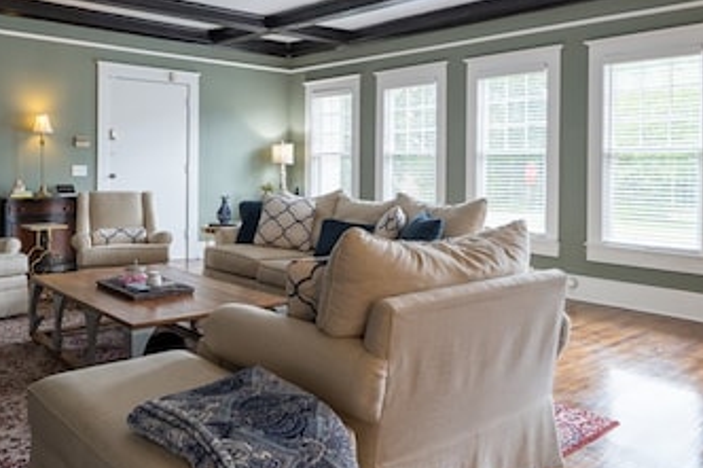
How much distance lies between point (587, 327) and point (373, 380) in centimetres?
349

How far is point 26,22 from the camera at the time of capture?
20.3ft

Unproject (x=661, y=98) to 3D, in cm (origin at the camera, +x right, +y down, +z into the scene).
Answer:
(252, -112, 529)

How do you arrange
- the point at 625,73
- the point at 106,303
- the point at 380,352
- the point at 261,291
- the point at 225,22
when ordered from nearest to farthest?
the point at 380,352
the point at 106,303
the point at 261,291
the point at 625,73
the point at 225,22

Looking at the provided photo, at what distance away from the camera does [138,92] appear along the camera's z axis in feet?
23.5

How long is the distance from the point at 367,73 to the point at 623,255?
11.8 feet

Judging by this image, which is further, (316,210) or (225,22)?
(225,22)

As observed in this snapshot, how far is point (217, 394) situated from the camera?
1.86 meters

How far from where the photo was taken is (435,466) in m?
2.18

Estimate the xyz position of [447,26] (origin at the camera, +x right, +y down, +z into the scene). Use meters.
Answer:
(1.01, -2.21, 6.66)

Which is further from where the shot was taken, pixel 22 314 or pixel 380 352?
pixel 22 314

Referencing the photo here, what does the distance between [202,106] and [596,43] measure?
4556 mm

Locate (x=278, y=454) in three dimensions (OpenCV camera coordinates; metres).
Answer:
(-0.18, 0.54, 1.64)

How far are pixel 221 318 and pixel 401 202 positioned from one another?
269cm

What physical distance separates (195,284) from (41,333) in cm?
118

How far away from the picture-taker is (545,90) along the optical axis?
5976 mm

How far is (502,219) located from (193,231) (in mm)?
3719

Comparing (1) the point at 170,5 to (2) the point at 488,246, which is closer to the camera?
(2) the point at 488,246

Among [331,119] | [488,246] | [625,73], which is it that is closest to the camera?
[488,246]

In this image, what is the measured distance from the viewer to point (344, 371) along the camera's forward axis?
1.94m

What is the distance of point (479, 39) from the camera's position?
644 cm

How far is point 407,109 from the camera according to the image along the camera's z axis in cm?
723

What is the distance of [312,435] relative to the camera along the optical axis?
1741mm
